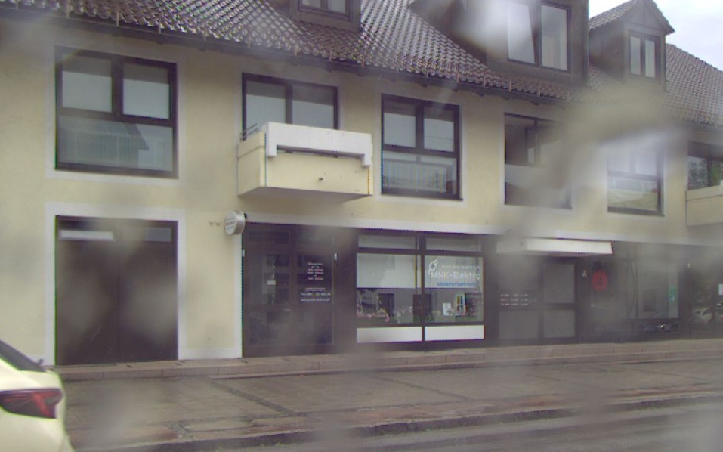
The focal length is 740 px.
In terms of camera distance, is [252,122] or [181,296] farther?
[252,122]

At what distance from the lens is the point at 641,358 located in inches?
665

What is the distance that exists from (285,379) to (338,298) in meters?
3.67

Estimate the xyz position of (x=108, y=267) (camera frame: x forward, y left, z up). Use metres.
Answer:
(13.78, 4.69, -0.74)

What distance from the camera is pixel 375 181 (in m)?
16.6

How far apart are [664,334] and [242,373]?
41.5 ft

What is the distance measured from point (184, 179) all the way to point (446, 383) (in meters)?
6.34

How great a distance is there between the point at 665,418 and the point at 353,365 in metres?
6.44

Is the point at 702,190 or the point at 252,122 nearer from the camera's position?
the point at 252,122

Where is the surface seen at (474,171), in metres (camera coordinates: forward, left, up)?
(17.98, -2.72, 1.24)

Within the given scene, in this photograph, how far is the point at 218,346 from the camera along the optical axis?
47.8ft

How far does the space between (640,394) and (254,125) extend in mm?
8108

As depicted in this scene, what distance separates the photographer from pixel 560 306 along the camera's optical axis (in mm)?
19461

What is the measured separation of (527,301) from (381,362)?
545 centimetres

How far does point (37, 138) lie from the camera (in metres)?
13.3

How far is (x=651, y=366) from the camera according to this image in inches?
611

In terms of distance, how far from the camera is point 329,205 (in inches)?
631

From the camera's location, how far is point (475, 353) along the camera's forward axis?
52.3 feet

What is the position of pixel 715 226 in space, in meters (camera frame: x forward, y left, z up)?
(22.32, -10.61, -0.02)

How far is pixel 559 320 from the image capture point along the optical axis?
63.9 ft

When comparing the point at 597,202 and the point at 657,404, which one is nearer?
the point at 657,404

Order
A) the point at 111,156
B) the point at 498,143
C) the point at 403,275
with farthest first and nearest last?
the point at 498,143 > the point at 403,275 > the point at 111,156

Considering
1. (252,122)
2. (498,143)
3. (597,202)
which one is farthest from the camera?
(597,202)
